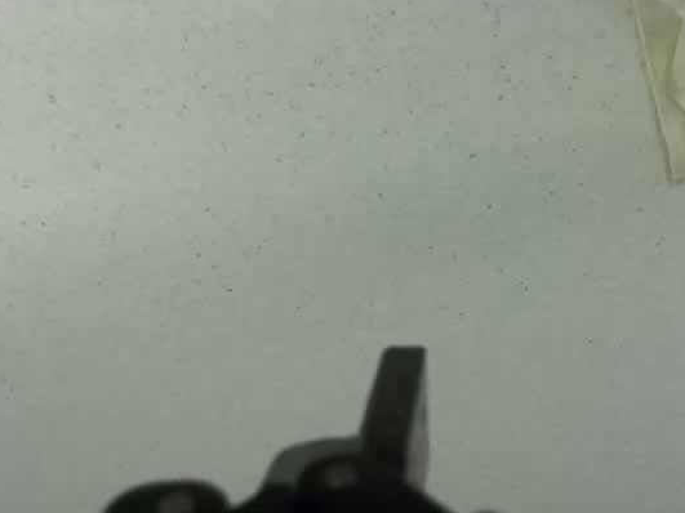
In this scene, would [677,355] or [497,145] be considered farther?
[677,355]

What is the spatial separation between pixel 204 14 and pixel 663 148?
0.254 m

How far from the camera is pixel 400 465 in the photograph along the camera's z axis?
0.417ft

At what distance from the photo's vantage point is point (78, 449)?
644 mm

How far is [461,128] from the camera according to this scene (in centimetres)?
51.0

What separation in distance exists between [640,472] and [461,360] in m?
0.168

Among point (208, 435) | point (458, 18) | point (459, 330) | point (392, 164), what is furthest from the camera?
point (208, 435)

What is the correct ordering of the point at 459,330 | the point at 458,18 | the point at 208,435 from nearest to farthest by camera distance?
the point at 458,18 < the point at 459,330 < the point at 208,435

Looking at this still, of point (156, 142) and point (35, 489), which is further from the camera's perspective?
point (35, 489)

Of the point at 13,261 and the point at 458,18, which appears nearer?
the point at 458,18

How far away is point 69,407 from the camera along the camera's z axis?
2.052 feet

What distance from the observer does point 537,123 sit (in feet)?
1.659

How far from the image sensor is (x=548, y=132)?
508 millimetres

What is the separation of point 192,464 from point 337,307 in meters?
0.160

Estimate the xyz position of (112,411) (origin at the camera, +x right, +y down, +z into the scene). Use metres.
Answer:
(-0.141, 0.098, 0.626)

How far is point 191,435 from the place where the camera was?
0.636 m

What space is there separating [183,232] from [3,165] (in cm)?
9.7

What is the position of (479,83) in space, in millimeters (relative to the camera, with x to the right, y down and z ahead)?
(72, -92, 496)

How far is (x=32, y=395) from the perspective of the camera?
0.620 meters

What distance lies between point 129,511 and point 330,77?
40.7 cm

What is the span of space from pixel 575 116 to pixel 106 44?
0.244 meters

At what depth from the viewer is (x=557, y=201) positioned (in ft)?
1.746

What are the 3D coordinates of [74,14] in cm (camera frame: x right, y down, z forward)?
(-12.9, -11.8, 49.0)
